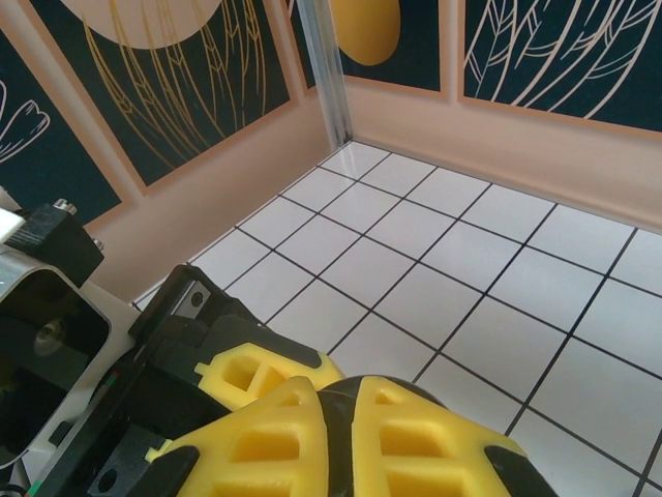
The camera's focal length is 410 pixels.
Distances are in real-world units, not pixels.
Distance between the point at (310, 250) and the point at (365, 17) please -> 39cm.
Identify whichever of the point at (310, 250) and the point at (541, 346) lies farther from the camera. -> The point at (310, 250).
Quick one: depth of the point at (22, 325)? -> 9cm.
